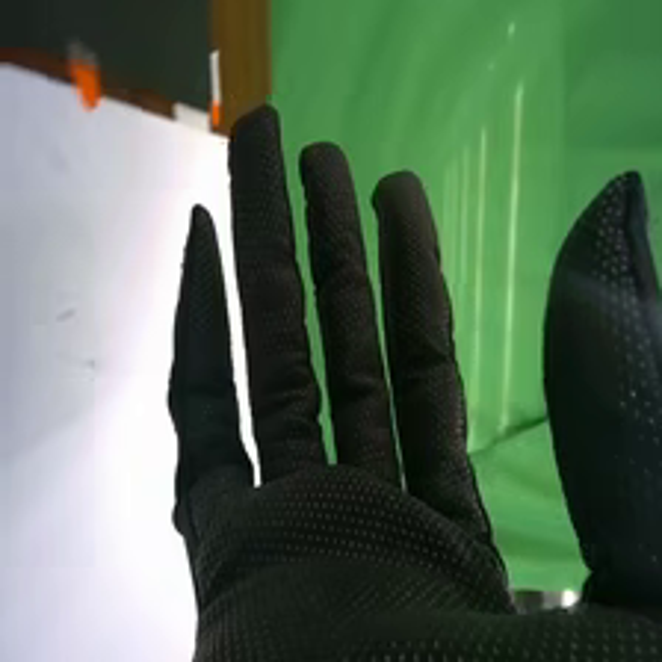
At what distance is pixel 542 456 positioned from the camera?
47.31 inches

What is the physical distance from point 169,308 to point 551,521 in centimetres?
140.4

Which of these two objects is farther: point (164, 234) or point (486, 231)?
point (486, 231)

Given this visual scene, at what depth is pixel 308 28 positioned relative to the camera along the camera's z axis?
1.173 meters

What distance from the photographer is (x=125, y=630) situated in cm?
20.6

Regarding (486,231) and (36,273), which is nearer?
(36,273)

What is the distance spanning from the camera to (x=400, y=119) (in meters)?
1.173

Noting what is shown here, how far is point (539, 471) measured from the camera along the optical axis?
1.210 m

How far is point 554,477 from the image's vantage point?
1.201m

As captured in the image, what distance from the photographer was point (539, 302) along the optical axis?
1.148 meters

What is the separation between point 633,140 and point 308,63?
3.474 feet

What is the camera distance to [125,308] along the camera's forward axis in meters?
0.206

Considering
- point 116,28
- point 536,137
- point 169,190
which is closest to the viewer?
point 116,28

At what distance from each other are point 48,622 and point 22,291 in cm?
9.2

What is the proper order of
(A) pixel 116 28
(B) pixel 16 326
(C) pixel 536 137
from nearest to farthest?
(B) pixel 16 326, (A) pixel 116 28, (C) pixel 536 137

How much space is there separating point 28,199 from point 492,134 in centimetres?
122.8

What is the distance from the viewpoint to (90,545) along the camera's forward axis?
0.184m

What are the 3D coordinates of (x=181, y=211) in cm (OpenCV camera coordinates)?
(-11.6, -5.1, 25.4)

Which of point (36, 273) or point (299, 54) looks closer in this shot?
point (36, 273)

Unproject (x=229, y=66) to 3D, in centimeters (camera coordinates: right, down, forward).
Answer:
(-10.1, -14.1, 31.8)

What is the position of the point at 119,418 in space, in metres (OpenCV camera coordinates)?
(-0.131, 0.031, 0.203)

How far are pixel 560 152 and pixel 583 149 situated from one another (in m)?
0.068

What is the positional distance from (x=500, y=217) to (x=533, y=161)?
140 millimetres
